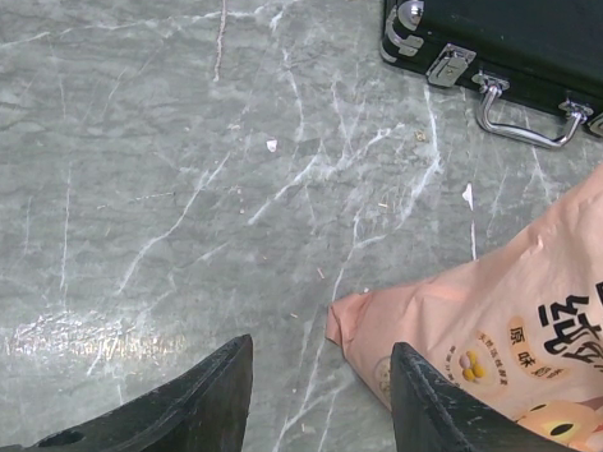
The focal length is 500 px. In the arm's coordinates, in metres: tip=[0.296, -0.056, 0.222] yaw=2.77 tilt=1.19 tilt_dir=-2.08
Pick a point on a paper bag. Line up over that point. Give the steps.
Paper bag: pixel (599, 331)
Where the gripper would land: (229, 397)
Offset right in the image: about 0.128 m
Offset up in the image: about 0.019 m
Image right, in the arm's axes = (cos(yaw), sin(yaw)) = (cos(2.77), sin(2.77)) = (-0.932, 0.363)
Image up, in the arm's axes = (-sin(yaw), cos(yaw)) = (-0.363, -0.932)
Move = offset right * image right + offset up * image up = 0.128 * (-0.932, 0.363) + 0.019 * (-0.363, -0.932) = (-0.126, 0.029) m
New position = tip + move = (0.296, -0.056) + (-0.126, 0.029) = (0.170, -0.027) m
Distance to move = sqrt((-0.126)^2 + 0.029^2) = 0.129 m
Lined up to begin with (within 0.02 m)? 0.129 >= 0.02, so no
